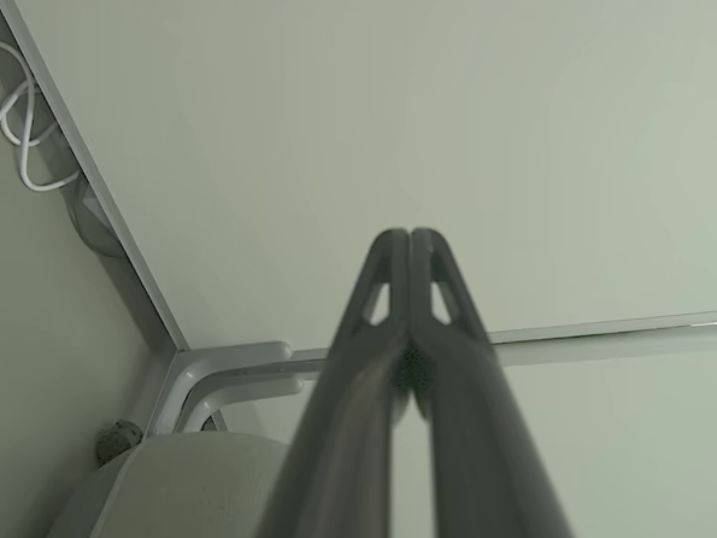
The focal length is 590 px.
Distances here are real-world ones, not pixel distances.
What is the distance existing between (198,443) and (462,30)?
582 mm

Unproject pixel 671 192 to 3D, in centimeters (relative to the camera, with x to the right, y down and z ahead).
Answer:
(41.4, -10.0, 73.2)

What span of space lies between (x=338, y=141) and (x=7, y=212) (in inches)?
16.10

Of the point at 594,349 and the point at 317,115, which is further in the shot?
the point at 594,349

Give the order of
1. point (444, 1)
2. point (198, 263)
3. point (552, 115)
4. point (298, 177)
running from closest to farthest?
point (444, 1) → point (552, 115) → point (298, 177) → point (198, 263)

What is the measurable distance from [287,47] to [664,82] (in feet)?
1.459

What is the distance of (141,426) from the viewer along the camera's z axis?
0.999 m

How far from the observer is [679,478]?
42.88 inches

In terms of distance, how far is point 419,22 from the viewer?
0.631 meters

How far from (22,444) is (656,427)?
95.3 centimetres

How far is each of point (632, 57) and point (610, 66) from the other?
0.026 m

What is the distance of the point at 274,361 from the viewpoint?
0.995m

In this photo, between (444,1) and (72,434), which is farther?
(72,434)

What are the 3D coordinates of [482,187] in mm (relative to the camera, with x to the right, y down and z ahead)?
(164, -107, 758)

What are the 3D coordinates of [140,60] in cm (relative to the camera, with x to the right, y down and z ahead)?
(-25.4, -24.4, 69.6)

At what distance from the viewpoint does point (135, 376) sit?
99.9cm

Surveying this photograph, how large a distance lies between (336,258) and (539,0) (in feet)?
1.443

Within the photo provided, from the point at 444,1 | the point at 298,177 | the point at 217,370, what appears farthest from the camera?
the point at 217,370

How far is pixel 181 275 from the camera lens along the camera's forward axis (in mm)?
905

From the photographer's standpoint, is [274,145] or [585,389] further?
[585,389]

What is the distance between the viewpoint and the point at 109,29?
0.675 m

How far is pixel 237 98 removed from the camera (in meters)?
0.713

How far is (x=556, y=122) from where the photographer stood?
2.260 feet
